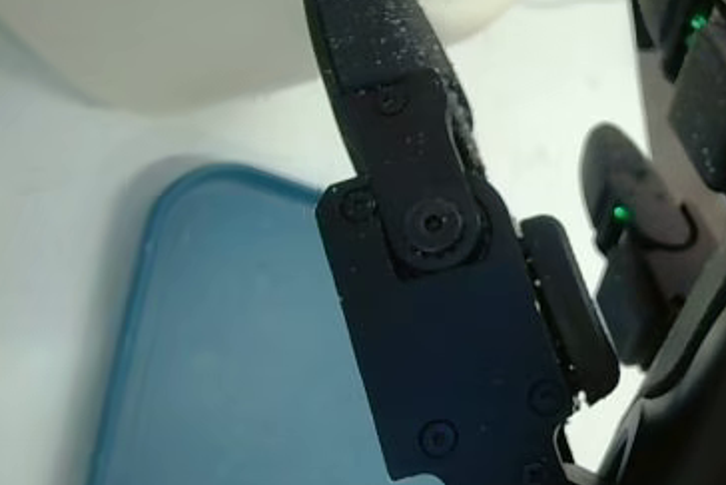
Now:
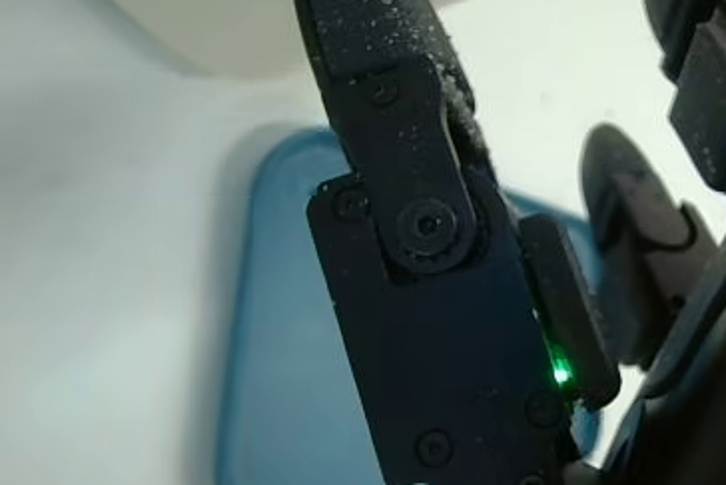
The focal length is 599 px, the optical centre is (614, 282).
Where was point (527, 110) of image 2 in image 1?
hidden
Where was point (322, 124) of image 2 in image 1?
[233, 157]
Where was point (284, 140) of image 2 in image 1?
[187, 173]
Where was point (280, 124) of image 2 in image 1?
[185, 157]
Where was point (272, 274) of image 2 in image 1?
[161, 306]
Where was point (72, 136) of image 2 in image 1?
out of view
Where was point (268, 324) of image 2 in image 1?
[152, 356]
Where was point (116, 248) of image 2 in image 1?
out of view
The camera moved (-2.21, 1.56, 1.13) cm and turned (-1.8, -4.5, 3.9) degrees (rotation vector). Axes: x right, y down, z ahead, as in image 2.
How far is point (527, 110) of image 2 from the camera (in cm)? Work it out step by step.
Same point in image 1: hidden, so can't triangulate
Estimated depth ≈ 36.0 cm
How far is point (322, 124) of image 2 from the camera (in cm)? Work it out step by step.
Same point in image 1: (233, 157)
Lens distortion: small
Corrected for the turn = (233, 157) rotated by (1.8, 4.5, -3.9) degrees = (286, 167)
Disparity in y = 167 - 124 = 43 px
Pixels from centre = 167 - 282 = -115 px
Depth = (focal length * move down - pixels from centre * move ahead) / disparity = (599 * 1.56 - (-115) * 1.13) / 43 = (934.44 - (-129.95)) / 43 = 1064.39 / 43 = 24.8 cm
